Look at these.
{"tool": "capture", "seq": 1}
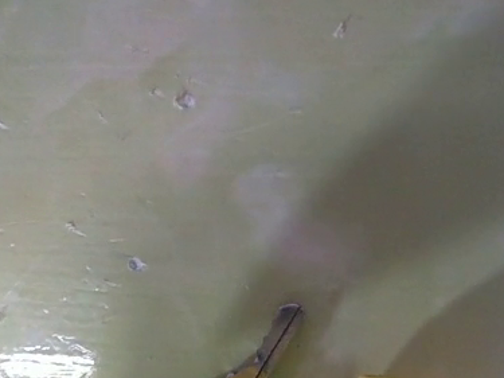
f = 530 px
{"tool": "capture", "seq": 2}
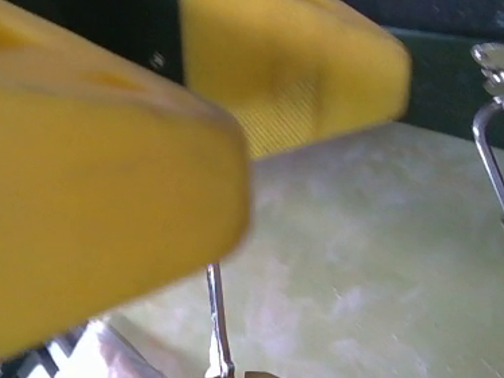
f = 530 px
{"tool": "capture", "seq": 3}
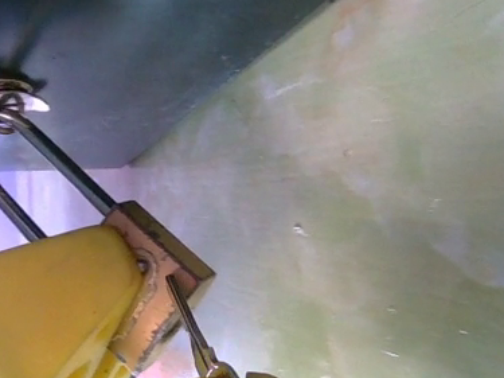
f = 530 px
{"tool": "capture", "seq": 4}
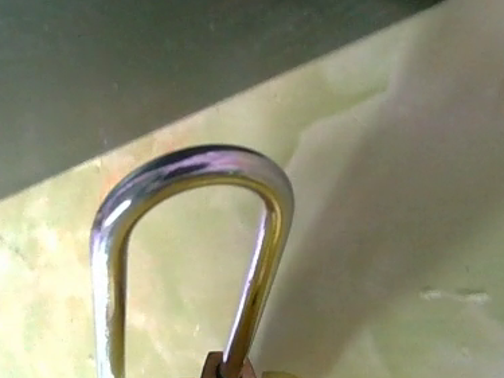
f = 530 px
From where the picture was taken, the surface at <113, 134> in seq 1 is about 96 mm away.
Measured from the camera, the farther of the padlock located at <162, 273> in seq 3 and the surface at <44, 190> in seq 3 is the surface at <44, 190> in seq 3.
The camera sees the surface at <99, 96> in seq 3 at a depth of 150 mm.
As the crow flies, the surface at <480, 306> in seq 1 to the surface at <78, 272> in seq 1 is 73 mm.
